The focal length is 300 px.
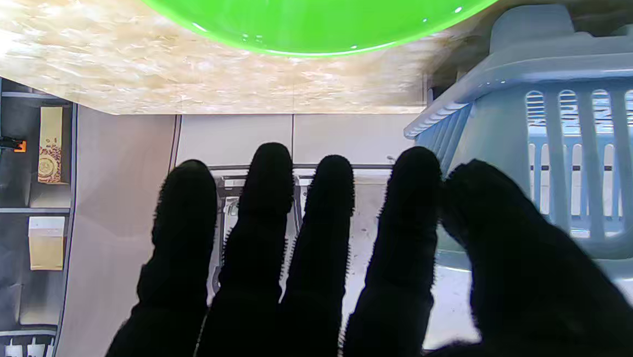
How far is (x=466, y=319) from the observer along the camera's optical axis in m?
0.586

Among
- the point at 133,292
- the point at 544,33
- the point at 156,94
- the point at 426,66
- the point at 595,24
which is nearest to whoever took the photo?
the point at 544,33

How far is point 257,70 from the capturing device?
385 millimetres

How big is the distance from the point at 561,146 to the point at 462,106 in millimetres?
80

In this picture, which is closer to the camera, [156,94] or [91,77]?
[91,77]

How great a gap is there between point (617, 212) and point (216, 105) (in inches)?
20.64

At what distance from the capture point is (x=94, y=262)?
1.886 feet

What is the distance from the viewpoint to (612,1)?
0.757 ft

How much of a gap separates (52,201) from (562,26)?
81.3cm

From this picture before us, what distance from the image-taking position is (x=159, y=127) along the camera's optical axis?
1.968 ft

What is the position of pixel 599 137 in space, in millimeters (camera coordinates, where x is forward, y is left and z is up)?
(204, -185, 27)

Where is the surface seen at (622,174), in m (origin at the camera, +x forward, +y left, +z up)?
(0.200, -0.195, 0.003)

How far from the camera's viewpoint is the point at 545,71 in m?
0.205

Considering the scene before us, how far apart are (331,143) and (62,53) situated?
42.2 cm

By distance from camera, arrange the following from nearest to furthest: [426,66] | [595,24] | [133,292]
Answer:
[595,24], [426,66], [133,292]

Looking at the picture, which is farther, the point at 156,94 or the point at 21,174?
the point at 21,174

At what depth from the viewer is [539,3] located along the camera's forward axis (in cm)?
23.2

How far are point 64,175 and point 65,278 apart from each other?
209 mm

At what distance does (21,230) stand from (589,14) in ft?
2.942

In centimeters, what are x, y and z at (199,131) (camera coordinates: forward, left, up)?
(60.1, 24.0, 9.7)

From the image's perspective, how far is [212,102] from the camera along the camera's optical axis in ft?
1.677

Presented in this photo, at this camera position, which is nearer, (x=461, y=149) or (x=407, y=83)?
(x=461, y=149)

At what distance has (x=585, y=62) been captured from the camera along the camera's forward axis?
0.662 feet
